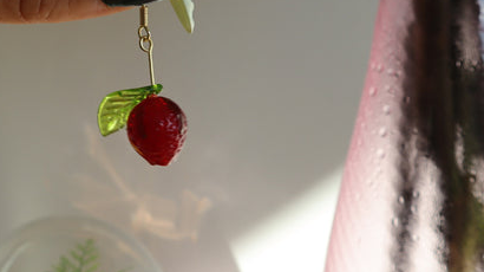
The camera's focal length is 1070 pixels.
- Need the green leaf charm near (122, 107)'s length.
- I'd guess 1.5 cm.
- Find the real distance, not the image one, between the red strawberry charm near (157, 129) and the green leaf charm near (122, 107).
- approx 1.4 cm
- From this photo, how wide is the red strawberry charm near (157, 129)?
- Around 1.1 cm across.
